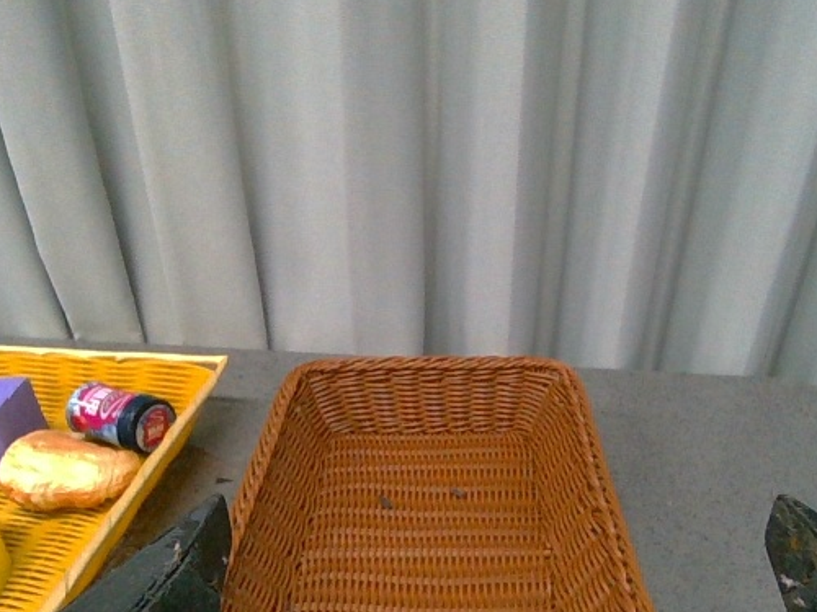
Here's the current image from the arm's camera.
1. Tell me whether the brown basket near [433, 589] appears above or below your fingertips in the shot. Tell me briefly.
In the shot, the brown basket near [433, 589] is below the fingertips.
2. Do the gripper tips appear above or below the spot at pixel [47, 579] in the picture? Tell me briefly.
In the picture, the gripper tips are above the spot at pixel [47, 579].
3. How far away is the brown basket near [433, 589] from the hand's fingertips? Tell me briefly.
About 33.6 centimeters.
